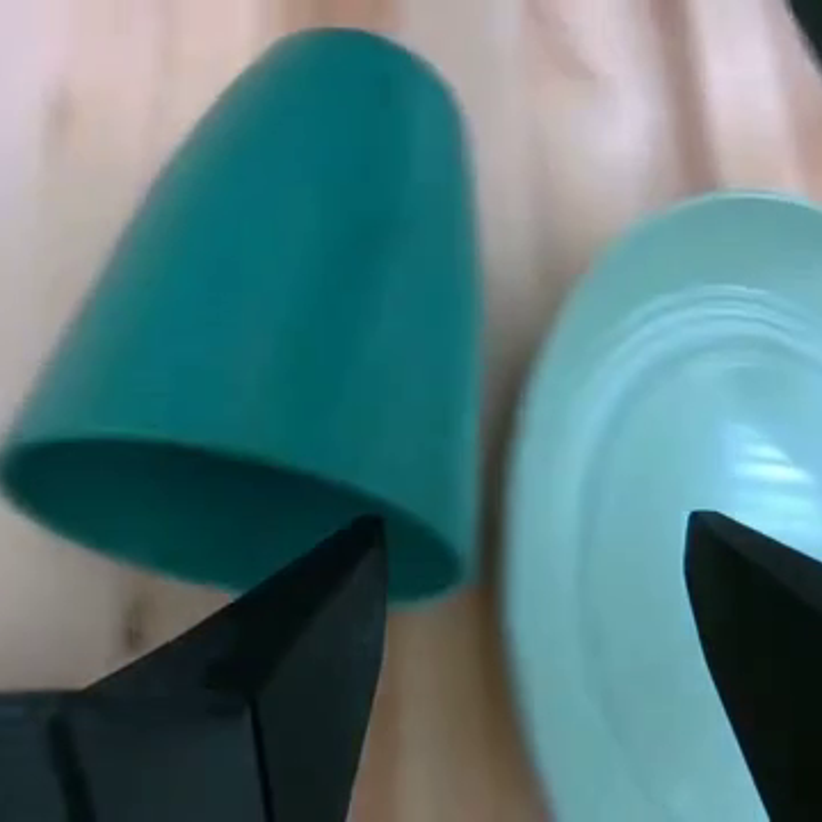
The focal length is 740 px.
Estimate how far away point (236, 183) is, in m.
0.121
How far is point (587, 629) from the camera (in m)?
0.185
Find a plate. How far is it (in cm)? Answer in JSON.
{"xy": [772, 387], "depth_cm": 24.5}
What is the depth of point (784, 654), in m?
0.079
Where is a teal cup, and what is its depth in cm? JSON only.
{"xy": [250, 412], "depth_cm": 9.8}
